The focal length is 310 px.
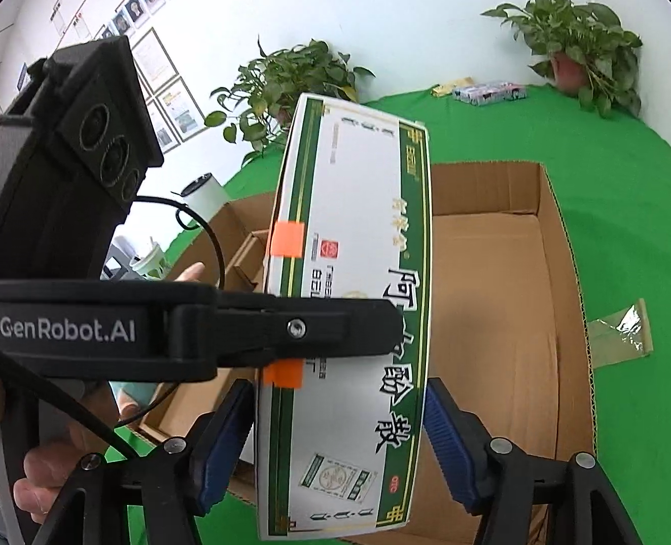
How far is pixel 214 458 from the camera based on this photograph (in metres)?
0.070

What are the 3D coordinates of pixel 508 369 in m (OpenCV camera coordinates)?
(0.138, 0.074, 0.213)

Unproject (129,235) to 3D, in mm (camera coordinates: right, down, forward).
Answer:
(-1713, -352, 2204)

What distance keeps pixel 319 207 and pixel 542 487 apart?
121 mm

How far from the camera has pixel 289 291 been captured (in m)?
0.109

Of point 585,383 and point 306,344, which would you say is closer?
point 306,344

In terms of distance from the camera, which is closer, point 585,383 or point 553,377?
point 585,383

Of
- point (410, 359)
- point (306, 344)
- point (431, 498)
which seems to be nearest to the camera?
point (306, 344)

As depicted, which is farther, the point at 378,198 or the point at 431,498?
the point at 431,498

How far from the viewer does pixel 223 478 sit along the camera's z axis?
7.1cm

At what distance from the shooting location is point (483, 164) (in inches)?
11.63

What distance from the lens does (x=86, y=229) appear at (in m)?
0.100

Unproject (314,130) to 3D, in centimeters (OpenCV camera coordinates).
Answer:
(-0.9, -6.1, 12.5)

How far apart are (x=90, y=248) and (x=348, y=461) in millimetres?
140

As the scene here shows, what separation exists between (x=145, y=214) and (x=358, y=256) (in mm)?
2277

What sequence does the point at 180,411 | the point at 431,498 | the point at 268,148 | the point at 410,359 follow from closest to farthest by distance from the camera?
the point at 410,359 < the point at 431,498 < the point at 180,411 < the point at 268,148

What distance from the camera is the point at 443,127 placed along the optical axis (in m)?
0.592

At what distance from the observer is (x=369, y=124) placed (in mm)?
134

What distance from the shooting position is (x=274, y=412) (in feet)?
0.321

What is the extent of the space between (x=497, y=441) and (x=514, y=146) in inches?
20.98

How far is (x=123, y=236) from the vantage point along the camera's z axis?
2260mm

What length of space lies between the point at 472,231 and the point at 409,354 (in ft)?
0.851

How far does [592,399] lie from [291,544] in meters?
0.230
